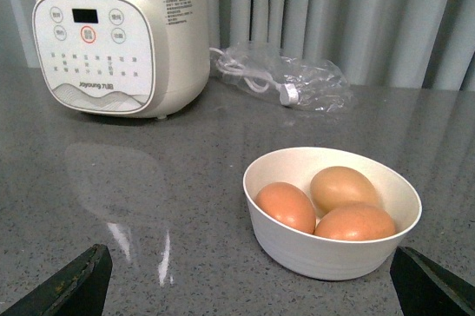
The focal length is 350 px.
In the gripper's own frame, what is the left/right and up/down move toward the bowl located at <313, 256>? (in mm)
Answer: The in-plane displacement from the gripper axis to the bowl located at <313, 256> amounts to 50 mm to the right and 75 mm down.
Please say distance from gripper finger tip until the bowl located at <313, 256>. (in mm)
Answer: Distance from the claw tips to the bowl located at <313, 256> is estimated at 120 mm.
